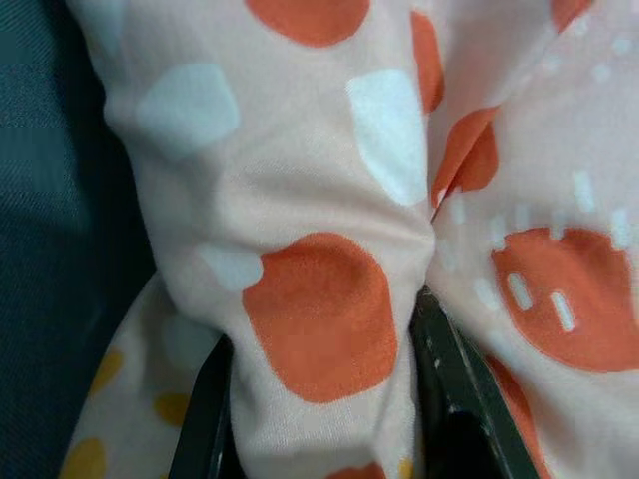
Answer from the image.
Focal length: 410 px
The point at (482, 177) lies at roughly 0.093 metres from the camera.
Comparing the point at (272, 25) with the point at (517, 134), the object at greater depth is the point at (517, 134).
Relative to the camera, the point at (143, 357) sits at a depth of 0.087 metres.
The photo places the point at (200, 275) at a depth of 0.068 metres.
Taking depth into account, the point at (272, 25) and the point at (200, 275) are 0.041 metres apart.
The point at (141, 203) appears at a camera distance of 0.072 metres.
